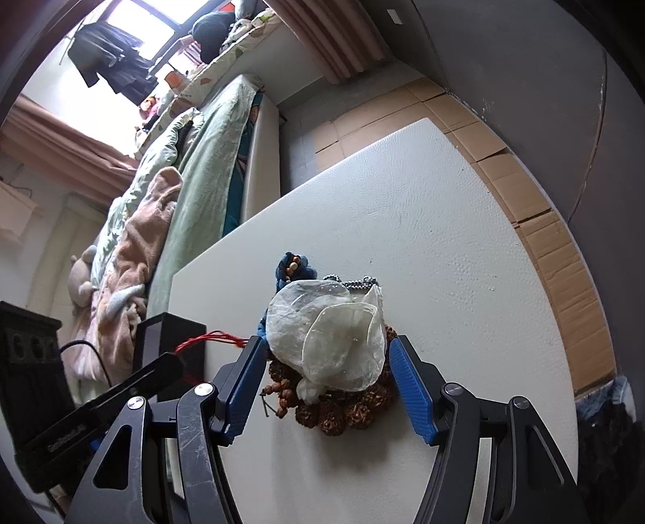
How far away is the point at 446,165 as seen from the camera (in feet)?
0.544

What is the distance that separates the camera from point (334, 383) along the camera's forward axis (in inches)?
5.14

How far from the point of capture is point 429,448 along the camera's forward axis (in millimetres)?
109

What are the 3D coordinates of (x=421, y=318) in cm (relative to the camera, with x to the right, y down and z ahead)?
(5.8, 2.5, 14.3)

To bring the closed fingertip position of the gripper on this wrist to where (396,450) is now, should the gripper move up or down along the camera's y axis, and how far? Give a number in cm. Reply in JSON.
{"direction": "down", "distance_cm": 6.8}

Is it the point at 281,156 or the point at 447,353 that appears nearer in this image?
the point at 447,353

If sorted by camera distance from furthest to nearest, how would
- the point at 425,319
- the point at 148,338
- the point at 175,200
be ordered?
the point at 175,200 > the point at 148,338 > the point at 425,319

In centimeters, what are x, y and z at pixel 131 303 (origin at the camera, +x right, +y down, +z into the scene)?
(-39.3, 5.3, 38.7)

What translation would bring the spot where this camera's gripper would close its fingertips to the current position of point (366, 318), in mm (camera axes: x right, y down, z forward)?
(21, -15, 3)

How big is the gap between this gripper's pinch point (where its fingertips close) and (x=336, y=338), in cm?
0.6

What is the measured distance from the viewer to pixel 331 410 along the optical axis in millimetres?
133

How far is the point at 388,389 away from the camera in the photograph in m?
0.129

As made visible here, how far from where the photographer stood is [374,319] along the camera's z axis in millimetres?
131

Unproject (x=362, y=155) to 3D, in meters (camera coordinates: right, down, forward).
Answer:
(0.036, -0.120, 0.222)

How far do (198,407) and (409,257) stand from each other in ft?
0.488

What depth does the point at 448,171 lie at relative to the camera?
163 millimetres

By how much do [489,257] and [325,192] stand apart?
16.0 cm

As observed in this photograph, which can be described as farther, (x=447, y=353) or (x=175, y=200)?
(x=175, y=200)

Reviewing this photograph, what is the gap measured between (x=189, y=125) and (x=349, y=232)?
0.940m

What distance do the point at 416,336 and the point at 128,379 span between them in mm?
183

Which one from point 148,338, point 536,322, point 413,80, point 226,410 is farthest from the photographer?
point 413,80

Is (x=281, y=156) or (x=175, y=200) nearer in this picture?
(x=175, y=200)

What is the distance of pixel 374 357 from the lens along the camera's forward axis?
12.7 cm

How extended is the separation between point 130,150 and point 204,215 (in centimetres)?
182.7

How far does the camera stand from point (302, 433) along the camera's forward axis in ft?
0.516

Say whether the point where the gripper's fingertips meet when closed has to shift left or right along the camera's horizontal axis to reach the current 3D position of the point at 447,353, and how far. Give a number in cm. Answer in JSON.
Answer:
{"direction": "right", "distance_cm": 6.9}

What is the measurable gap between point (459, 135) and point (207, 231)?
2.700 ft
